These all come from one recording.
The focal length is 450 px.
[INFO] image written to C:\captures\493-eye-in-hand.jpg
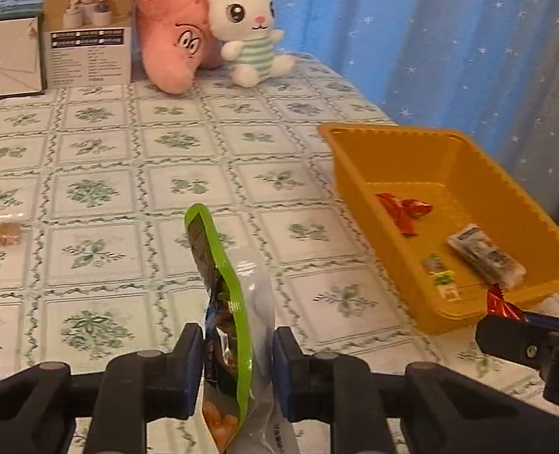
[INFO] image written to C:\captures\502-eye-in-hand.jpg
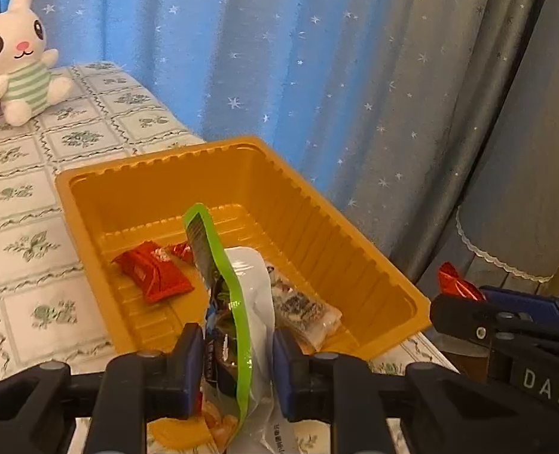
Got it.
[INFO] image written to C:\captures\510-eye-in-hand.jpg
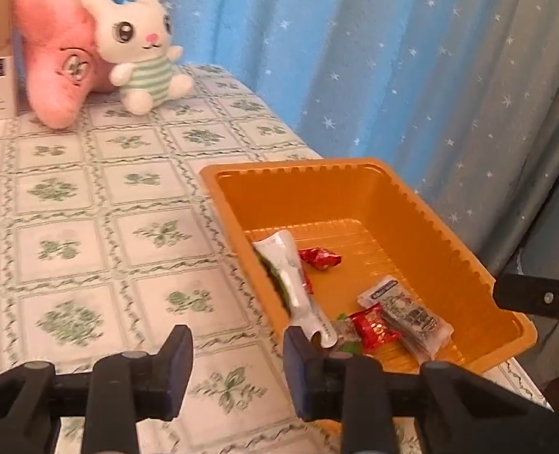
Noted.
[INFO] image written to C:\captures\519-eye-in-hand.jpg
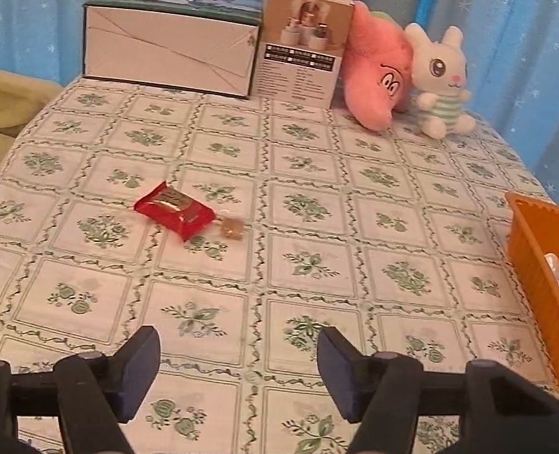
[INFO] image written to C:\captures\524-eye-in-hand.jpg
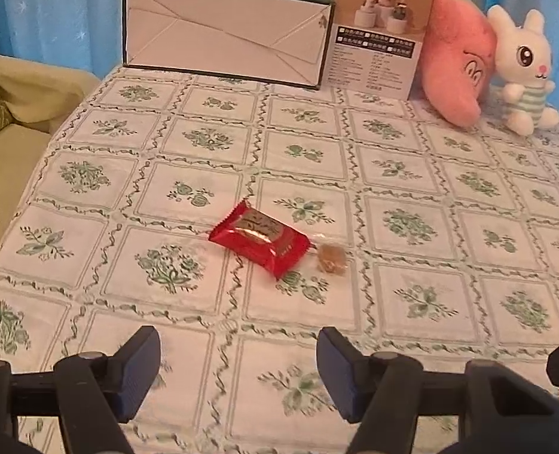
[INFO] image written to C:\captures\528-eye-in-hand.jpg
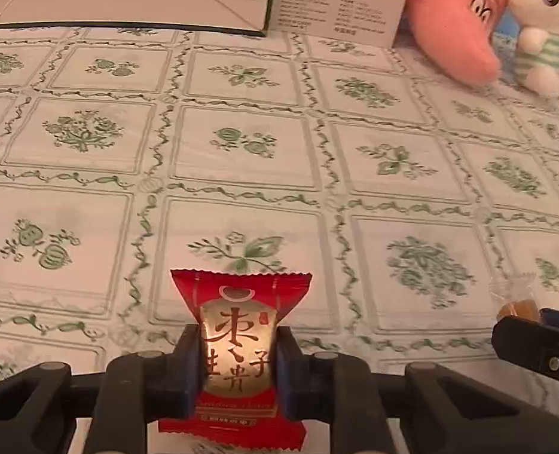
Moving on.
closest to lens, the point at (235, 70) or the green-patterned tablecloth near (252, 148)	The green-patterned tablecloth near (252, 148).
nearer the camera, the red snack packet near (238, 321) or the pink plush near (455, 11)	The red snack packet.
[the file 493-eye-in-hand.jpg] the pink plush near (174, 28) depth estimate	612 millimeters.
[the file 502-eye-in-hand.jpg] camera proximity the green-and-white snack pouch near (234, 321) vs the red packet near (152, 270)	The green-and-white snack pouch.
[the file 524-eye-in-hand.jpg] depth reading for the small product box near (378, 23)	540 millimeters.
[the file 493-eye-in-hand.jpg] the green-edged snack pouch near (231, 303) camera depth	132 millimeters.
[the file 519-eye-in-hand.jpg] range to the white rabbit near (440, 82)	658 millimeters.
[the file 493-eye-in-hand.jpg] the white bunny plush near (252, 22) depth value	619 millimeters.
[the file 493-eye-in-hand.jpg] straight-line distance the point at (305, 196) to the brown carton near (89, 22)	400 millimeters.
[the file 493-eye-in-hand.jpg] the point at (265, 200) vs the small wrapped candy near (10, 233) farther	The point at (265, 200).
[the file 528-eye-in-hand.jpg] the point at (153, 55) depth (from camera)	327 millimeters.
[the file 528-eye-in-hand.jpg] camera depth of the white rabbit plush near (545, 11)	367 millimeters.
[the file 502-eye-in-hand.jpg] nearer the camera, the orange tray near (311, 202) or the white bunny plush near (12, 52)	The orange tray.
